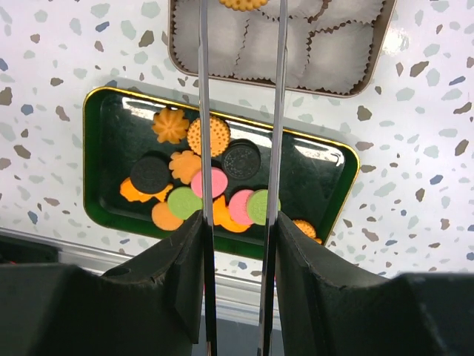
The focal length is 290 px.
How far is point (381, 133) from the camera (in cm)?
33.7
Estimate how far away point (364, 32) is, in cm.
27.3
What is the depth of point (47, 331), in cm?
3.1
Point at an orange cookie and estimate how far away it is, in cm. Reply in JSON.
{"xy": [170, 126], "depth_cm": 32.5}
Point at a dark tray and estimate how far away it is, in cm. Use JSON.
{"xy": [320, 167], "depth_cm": 35.5}
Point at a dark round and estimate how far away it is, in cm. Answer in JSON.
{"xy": [241, 159], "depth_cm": 33.8}
